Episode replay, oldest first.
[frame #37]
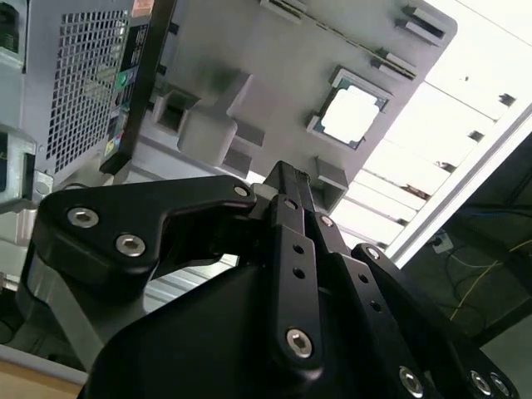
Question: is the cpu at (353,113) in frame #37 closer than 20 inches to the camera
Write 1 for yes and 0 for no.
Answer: 1

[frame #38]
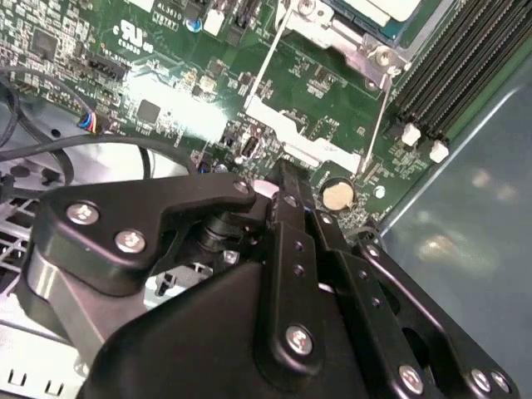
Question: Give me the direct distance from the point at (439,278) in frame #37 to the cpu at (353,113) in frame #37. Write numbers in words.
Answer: Fifty-seven inches

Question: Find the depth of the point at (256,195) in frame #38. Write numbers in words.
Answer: Five inches

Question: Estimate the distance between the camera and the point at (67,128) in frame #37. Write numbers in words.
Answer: Nine inches

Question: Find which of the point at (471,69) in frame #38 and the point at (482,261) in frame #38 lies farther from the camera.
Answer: The point at (482,261) in frame #38

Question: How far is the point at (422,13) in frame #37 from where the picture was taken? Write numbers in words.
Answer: Ten inches

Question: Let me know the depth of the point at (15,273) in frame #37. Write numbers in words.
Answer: Nine inches

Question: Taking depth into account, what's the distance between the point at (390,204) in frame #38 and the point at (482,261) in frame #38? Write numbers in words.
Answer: Three inches

